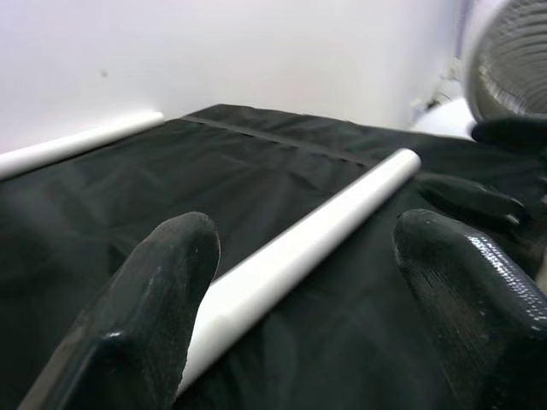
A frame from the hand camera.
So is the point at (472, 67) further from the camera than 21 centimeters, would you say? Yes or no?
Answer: Yes.
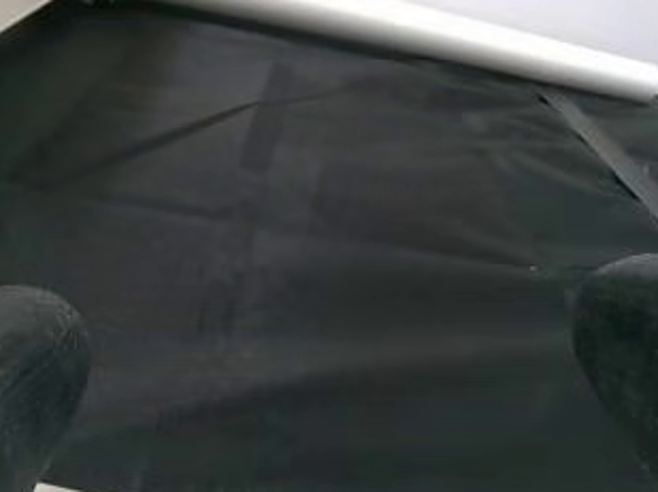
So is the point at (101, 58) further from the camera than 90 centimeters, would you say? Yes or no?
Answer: No.
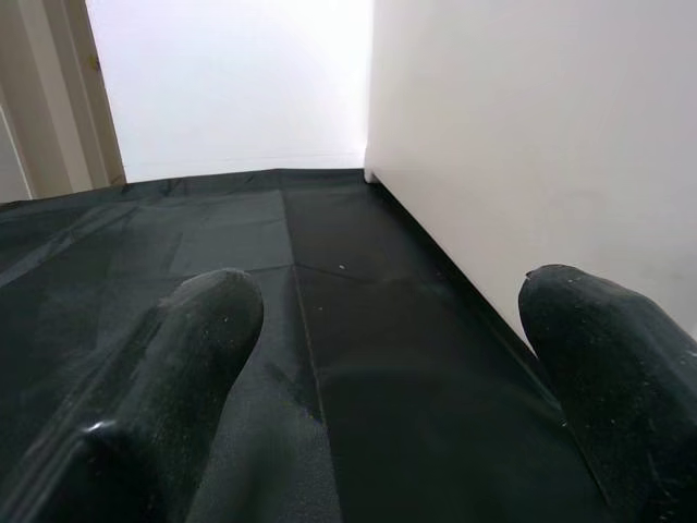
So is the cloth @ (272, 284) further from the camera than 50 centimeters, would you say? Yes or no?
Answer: No.
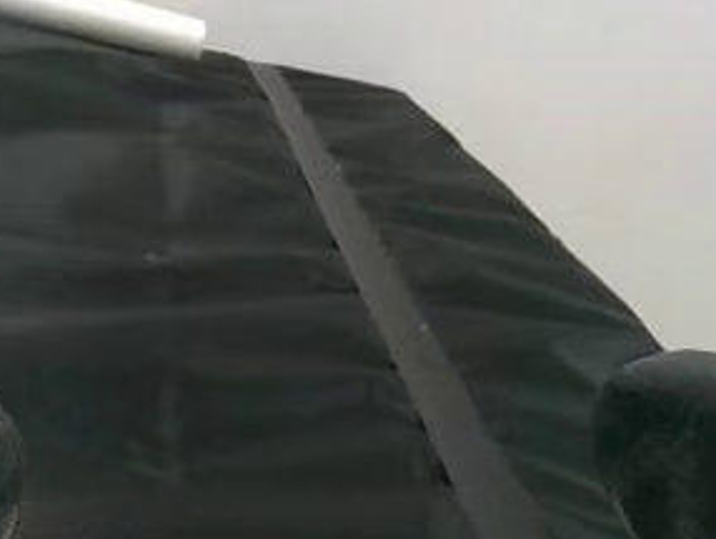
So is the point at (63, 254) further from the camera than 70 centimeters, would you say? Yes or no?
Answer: No.
